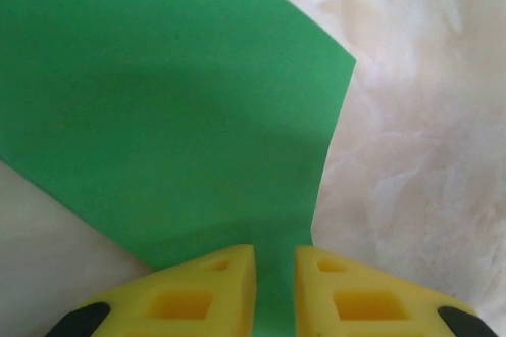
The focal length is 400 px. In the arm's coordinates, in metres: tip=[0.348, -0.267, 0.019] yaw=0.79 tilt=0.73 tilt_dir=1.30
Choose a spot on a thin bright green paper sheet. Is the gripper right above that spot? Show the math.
Thin bright green paper sheet: at (133, 71)
Going straight down, the gripper lands at: (265, 257)
Error right in the image ≈ -0.029 m
Error up in the image ≈ 0.044 m
Image right, in the arm's axes = (cos(yaw), sin(yaw)) = (cos(0.79), sin(0.79)) = (0.704, 0.710)
Image up, in the arm's axes = (-sin(yaw), cos(yaw)) = (-0.710, 0.704)
Move = error right · image right + error up · image up = -0.029 · (0.704, 0.710) + 0.044 · (-0.710, 0.704) = (-0.052, 0.010) m
Goal = tip + move = (0.348, -0.267) + (-0.052, 0.010) = (0.296, -0.257) m
Length of the move = √((-0.052)² + 0.010²) = 0.053 m
Lined up (within 0.02 m)? 0.053 ≥ 0.02, so no
